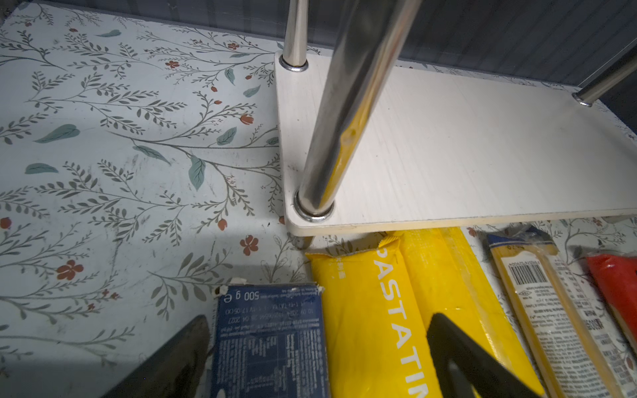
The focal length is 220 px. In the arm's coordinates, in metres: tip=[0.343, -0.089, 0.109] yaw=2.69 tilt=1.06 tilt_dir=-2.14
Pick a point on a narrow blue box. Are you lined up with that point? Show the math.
Narrow blue box: pixel (270, 357)
Going straight down, the gripper lands at: (299, 335)
Offset right in the image ≈ -0.018 m
Offset up in the image ≈ -0.011 m
Image right, in the arm's axes = (cos(yaw), sin(yaw)) = (cos(2.69), sin(2.69)) = (-0.900, 0.436)
Image up, in the arm's axes = (-sin(yaw), cos(yaw)) = (-0.436, -0.900)
Move = offset right × image right + offset up × image up = -0.018 × (-0.900, 0.436) + (-0.011) × (-0.436, -0.900) = (0.021, 0.002) m
New position = tip + move = (0.343, -0.089) + (0.021, 0.002) = (0.364, -0.087) m
Length of the move = √(0.021² + 0.002²) = 0.021 m
Lined up (within 0.02 m)? 0.021 ≥ 0.02, so no
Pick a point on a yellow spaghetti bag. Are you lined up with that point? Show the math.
Yellow spaghetti bag: pixel (379, 357)
Going straight down, the gripper lands at: (299, 335)
Offset right in the image ≈ 0.057 m
Offset up in the image ≈ -0.011 m
Image right, in the arm's axes = (cos(yaw), sin(yaw)) = (cos(2.69), sin(2.69)) = (-0.900, 0.436)
Image up, in the arm's axes = (-sin(yaw), cos(yaw)) = (-0.436, -0.900)
Move = offset right × image right + offset up × image up = 0.057 × (-0.900, 0.436) + (-0.011) × (-0.436, -0.900) = (-0.047, 0.035) m
New position = tip + move = (0.343, -0.089) + (-0.047, 0.035) = (0.296, -0.054) m
Length of the move = √((-0.047)² + 0.035²) = 0.059 m
Lined up (within 0.02 m)? 0.059 ≥ 0.02, so no
